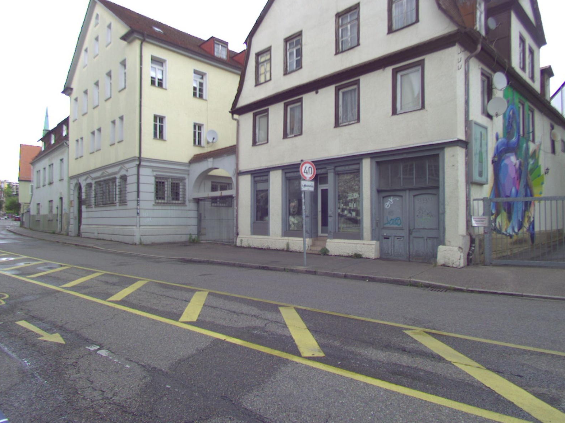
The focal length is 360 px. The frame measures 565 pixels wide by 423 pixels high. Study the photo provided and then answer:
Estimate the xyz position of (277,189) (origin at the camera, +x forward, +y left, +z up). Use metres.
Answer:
(15.73, 0.25, 0.94)

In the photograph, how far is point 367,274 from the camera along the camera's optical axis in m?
9.64

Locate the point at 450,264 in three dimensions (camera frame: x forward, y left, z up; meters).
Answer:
(10.78, -4.83, -1.51)

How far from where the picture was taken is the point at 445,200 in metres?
11.1

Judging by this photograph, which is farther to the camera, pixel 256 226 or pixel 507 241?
pixel 256 226

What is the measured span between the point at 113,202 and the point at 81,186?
5.37 metres

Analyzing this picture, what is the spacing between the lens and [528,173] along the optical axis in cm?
1610

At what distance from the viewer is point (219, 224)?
73.2 feet

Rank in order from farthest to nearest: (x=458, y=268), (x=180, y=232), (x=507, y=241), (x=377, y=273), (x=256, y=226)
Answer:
(x=180, y=232)
(x=256, y=226)
(x=507, y=241)
(x=458, y=268)
(x=377, y=273)

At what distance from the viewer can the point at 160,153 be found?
63.4 feet

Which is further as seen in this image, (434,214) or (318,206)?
(318,206)

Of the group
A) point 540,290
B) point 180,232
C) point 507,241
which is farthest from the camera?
point 180,232

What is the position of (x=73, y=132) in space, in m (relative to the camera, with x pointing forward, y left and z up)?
(25.44, 15.44, 5.65)

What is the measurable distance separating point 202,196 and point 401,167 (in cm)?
1060

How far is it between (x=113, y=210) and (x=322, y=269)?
49.0 feet

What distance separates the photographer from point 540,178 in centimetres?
1752

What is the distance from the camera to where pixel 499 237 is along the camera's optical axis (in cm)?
1297

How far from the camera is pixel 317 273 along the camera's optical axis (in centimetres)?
1031

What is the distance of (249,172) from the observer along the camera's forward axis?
55.4ft

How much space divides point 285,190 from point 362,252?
177 inches

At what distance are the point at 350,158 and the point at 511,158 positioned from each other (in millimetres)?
6443

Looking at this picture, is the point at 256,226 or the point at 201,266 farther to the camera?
the point at 256,226

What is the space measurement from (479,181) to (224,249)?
10383 mm
